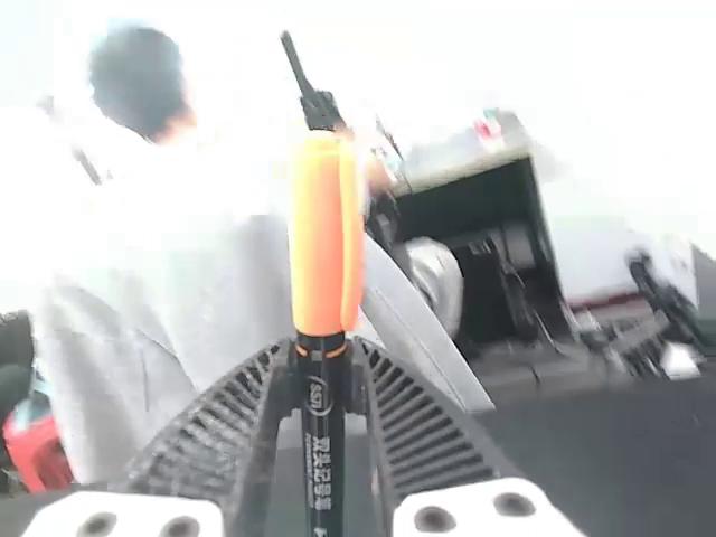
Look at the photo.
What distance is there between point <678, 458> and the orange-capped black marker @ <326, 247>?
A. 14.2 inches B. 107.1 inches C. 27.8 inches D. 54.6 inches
A
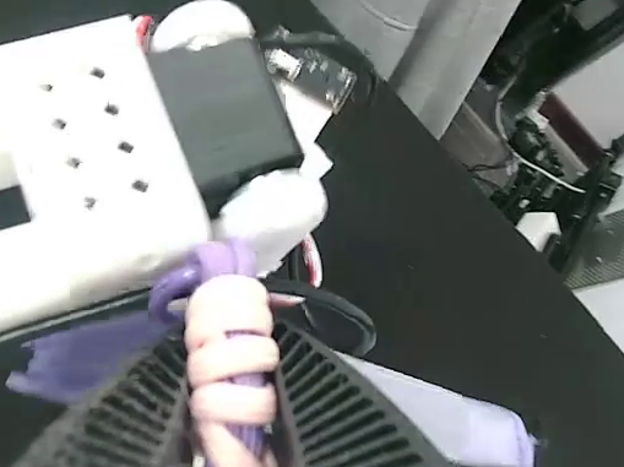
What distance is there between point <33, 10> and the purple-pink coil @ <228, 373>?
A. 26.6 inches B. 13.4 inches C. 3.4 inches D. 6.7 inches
B
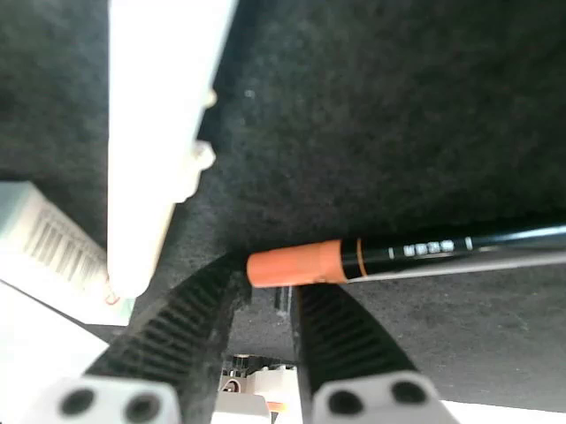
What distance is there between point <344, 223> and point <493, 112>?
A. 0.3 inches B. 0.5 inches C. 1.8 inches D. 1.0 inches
C
